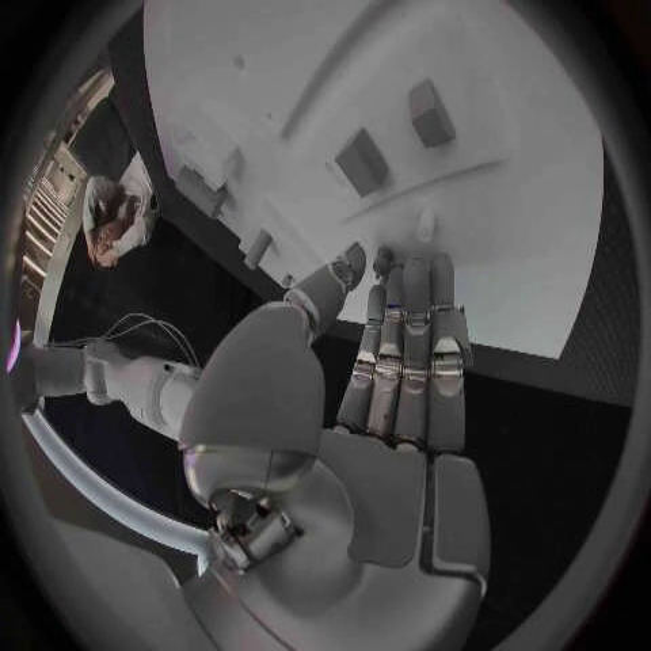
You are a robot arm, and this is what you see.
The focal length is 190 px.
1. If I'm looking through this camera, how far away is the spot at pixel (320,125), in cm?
8
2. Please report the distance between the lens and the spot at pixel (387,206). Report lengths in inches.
4
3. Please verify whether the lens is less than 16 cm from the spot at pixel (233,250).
No
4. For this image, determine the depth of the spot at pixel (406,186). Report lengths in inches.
3
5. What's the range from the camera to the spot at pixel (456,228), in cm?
9
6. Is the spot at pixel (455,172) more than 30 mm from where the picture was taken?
Yes
